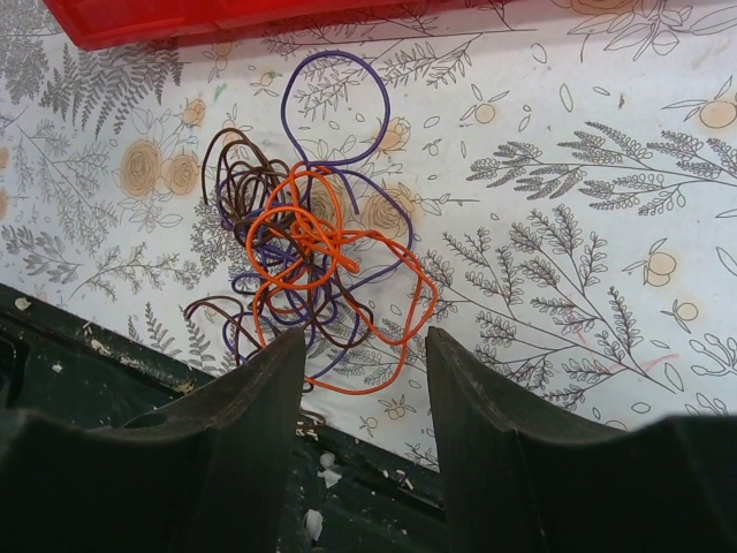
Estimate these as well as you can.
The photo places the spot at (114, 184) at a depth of 31.6 centimeters.
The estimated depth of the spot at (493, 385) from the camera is 9.4 centimeters.
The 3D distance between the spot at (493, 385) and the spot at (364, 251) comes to 14.6 centimeters.
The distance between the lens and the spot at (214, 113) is 27.9 centimeters.
